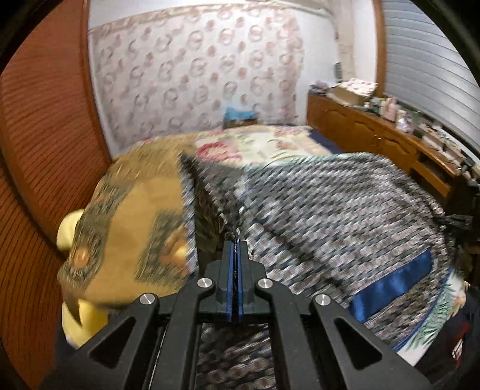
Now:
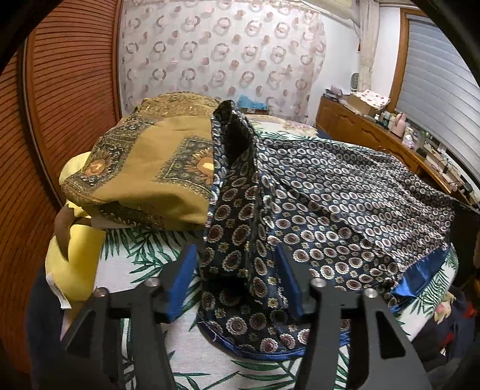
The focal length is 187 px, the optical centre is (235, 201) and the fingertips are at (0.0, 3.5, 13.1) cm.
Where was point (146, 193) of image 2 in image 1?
[128, 295]
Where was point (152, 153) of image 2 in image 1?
[127, 240]
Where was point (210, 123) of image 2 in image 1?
[180, 187]
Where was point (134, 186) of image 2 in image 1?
[117, 286]
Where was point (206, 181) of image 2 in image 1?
[180, 274]
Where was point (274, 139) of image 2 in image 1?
[261, 173]
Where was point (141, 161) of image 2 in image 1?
[118, 250]
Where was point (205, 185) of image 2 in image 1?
[180, 279]
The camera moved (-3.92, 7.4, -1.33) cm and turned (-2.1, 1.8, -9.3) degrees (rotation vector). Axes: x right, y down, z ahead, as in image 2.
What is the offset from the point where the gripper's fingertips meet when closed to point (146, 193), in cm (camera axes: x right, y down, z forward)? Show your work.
Same point in image 1: (128, 295)
Lens distortion: too large to triangulate
Depth by eye ≈ 15.2 cm
Right of the camera ≈ -7.8 cm
Down from the camera ≈ -0.7 cm
Offset = (right, down, depth) − fingertips = (-7.8, -0.7, 15.2) − (0.0, 3.5, 13.1) = (-7.8, -4.2, 2.1) cm
Between the fingers? no
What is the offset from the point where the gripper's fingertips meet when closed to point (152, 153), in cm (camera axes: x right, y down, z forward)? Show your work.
Same point in image 1: (127, 240)
Lens distortion: too large to triangulate
Depth by eye ≈ 19.9 cm
Right of the camera ≈ -9.7 cm
Down from the camera ≈ -5.6 cm
Offset = (right, down, depth) − fingertips = (-9.7, -5.6, 19.9) − (0.0, 3.5, 13.1) = (-9.7, -9.1, 6.8) cm
Between the fingers? no
